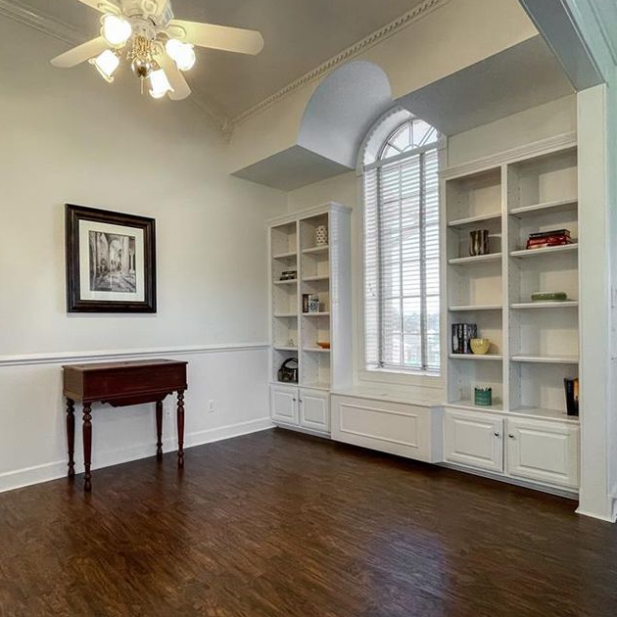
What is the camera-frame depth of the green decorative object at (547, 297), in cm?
317.0
